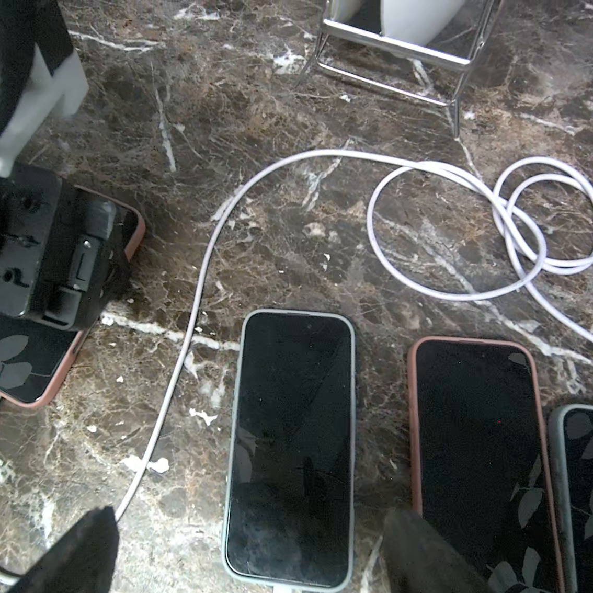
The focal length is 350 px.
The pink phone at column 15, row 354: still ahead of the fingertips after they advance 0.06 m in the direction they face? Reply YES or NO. YES
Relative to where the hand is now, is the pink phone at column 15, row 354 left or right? Left
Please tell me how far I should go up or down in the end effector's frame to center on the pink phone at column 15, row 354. Down 0.035 m
